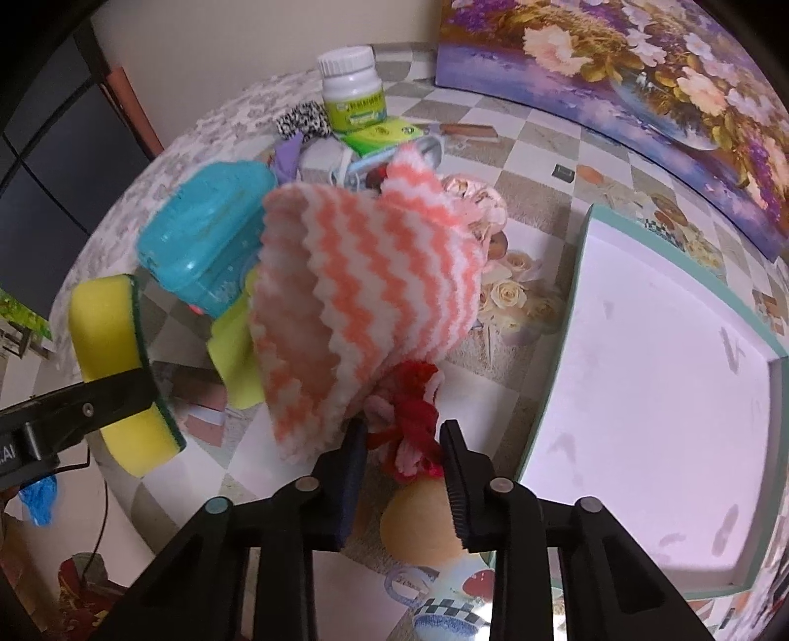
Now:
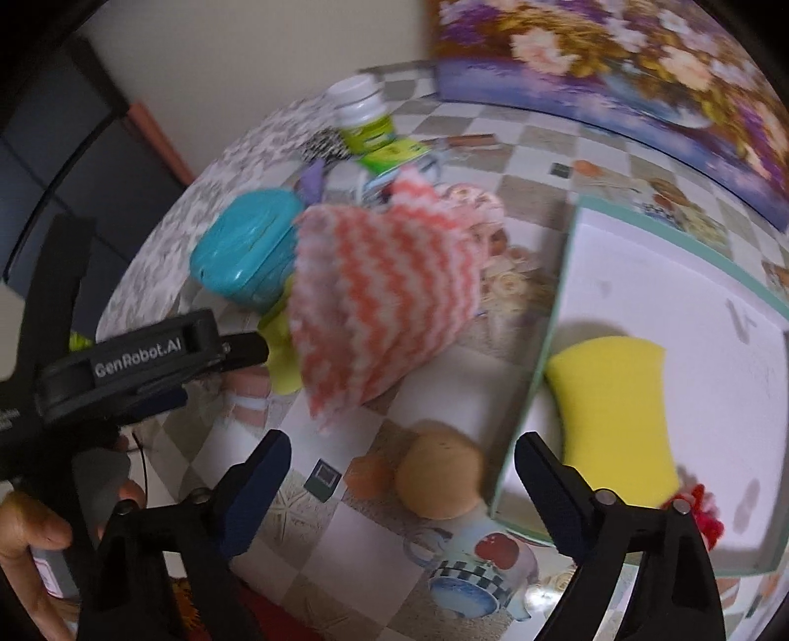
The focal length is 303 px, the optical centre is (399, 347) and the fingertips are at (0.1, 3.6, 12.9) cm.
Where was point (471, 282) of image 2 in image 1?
[473, 291]
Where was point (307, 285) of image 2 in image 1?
[276, 282]
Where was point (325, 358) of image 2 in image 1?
[295, 375]
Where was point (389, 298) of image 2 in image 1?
[378, 305]
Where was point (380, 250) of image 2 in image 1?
[371, 245]
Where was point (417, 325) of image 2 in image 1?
[411, 340]
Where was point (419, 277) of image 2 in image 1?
[416, 282]
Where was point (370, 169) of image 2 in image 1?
[354, 149]
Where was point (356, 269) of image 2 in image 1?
[340, 266]
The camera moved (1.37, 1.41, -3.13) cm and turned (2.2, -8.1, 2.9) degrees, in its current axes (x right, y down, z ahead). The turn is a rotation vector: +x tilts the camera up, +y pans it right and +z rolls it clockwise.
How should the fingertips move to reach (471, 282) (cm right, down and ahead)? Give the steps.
In image 1: (473, 291)
Lens distortion: small
With the camera's turn undone = (473, 291) rotated by (-2.2, 8.1, -2.9) degrees = (517, 296)
Shift in x = 517 − 471 = 46 px
Pixels from centre = 517 − 399 = 118 px
Depth = (focal length × move right − pixels from centre × move ahead) / shift = (303 × 1.37 − 118 × (-3.13)) / 46 = (415.11 − (-369.34)) / 46 = 784.45 / 46 = 17.1 cm
Right of the camera ≈ 4.2 cm
Down from the camera ≈ -3.8 cm
From the fingertips = (right, down, depth) − fingertips = (4.2, -3.8, 17.1) − (0.1, 3.6, 12.9) = (4.1, -7.4, 4.2) cm
If I closed now, would that point be between the fingertips? no
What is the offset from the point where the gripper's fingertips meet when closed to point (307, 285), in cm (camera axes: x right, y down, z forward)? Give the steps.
In image 1: (276, 282)
Lens distortion: small
With the camera's turn undone = (276, 282) rotated by (-2.2, 8.1, -2.9) degrees = (322, 302)
Shift in y = 302 − 285 = 17 px
Pixels from centre = 302 − 347 = -45 px
Depth = (focal length × move down − pixels from centre × move ahead) / shift = (303 × 1.41 − (-45) × (-3.13)) / 17 = (427.23 − 140.85) / 17 = 286.38 / 17 = 16.8 cm
Right of the camera ≈ -5.3 cm
Down from the camera ≈ -3.6 cm
From the fingertips = (right, down, depth) − fingertips = (-5.3, -3.6, 16.8) − (0.1, 3.6, 12.9) = (-5.4, -7.2, 3.9) cm
If I closed now, would that point be between the fingertips? no
